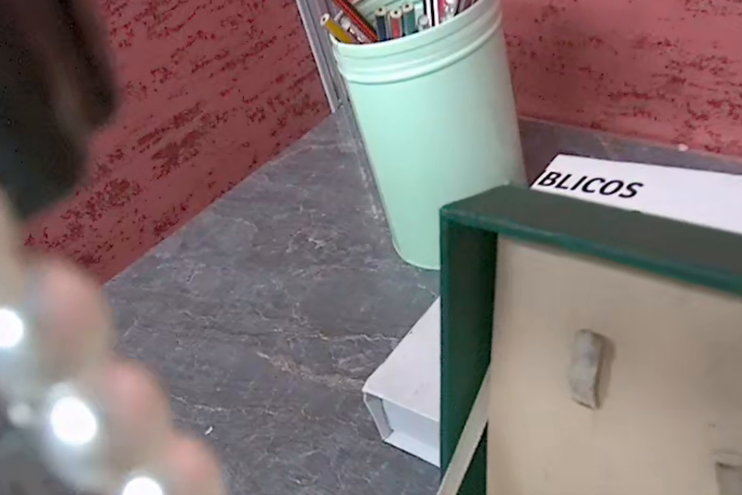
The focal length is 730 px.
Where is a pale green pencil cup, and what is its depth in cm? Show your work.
Position in the image: (433, 104)
Edges: (368, 158), (514, 113)
Span in pixels = sqrt((514 - 368)**2 + (158 - 113)**2) = 153 px
Real span ~ 9.6 cm
Distance from the camera = focal length * real span / span in pixels = 730 * 9.6 / 153 = 45.8 cm
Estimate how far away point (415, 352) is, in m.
0.402
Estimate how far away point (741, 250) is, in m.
0.147
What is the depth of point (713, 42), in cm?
49.7
